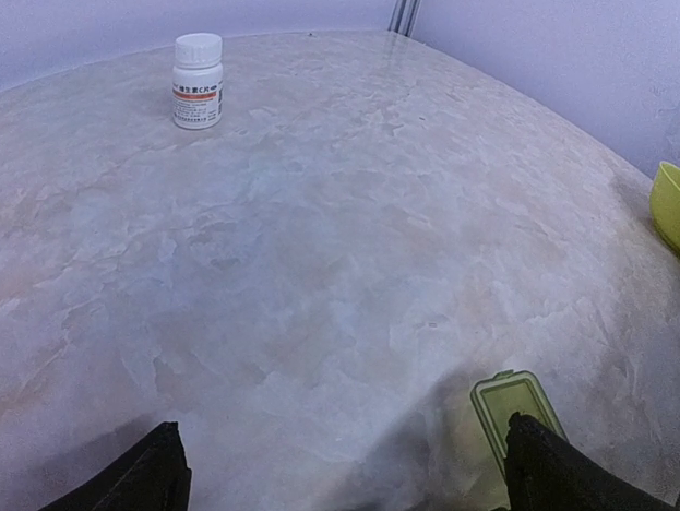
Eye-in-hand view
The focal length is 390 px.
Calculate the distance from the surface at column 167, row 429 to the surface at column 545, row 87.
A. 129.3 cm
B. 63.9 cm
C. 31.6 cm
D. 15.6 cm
B.
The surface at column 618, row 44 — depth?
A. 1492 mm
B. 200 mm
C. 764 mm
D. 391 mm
D.
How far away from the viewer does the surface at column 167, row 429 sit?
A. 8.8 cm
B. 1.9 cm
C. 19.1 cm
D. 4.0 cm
A.
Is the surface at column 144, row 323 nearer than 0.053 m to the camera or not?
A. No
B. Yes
A.
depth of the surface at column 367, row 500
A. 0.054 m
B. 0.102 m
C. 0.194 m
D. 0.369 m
B.
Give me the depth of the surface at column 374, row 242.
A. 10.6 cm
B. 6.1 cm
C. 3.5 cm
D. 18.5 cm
D.
